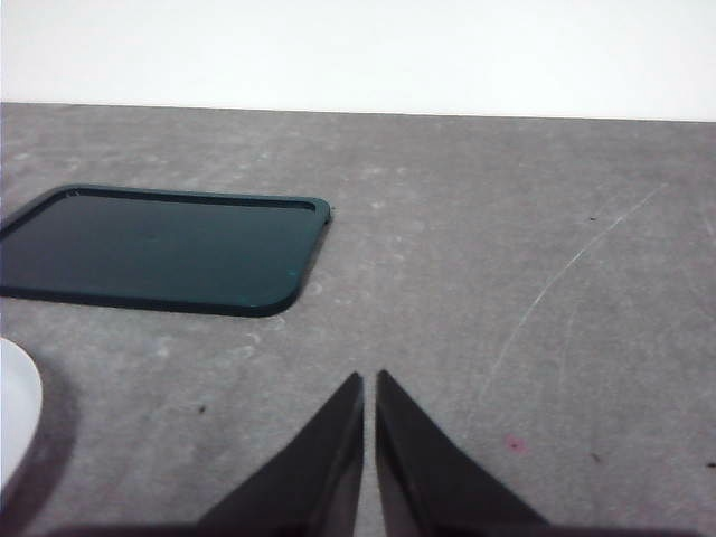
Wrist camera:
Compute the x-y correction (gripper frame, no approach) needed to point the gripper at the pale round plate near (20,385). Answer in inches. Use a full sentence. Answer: In gripper coordinates, pointing the fingers straight at the pale round plate near (20,385) calls for a shift of 7 in left and 3 in down.
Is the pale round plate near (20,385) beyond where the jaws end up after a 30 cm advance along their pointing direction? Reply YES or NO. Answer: NO
